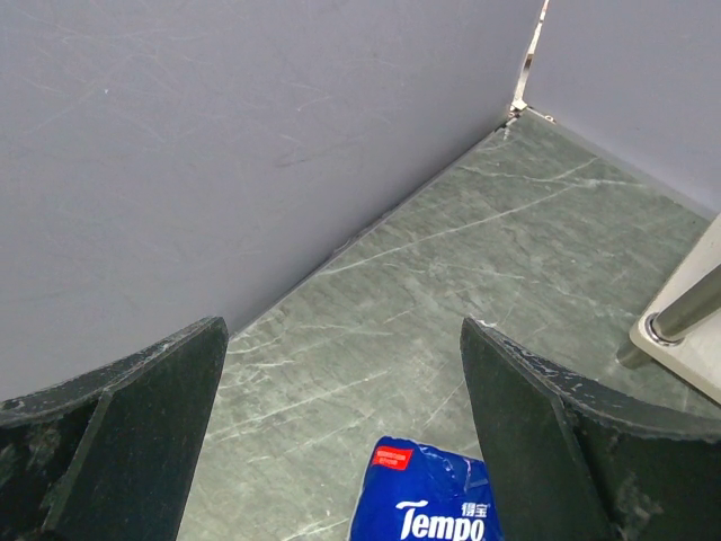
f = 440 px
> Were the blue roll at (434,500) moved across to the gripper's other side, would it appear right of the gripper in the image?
No
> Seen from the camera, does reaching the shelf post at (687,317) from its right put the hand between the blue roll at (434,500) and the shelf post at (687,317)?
No
